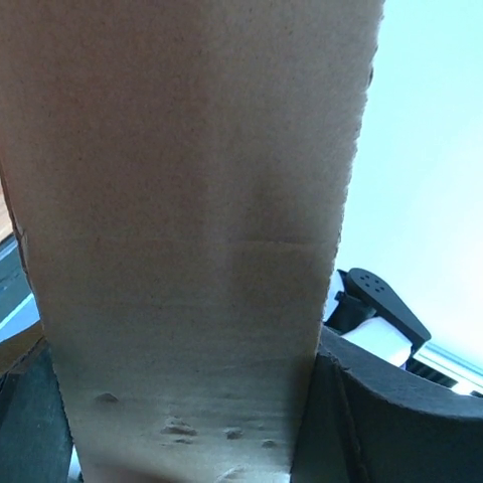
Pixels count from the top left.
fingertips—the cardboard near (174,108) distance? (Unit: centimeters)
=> Looks like 9.5 cm.
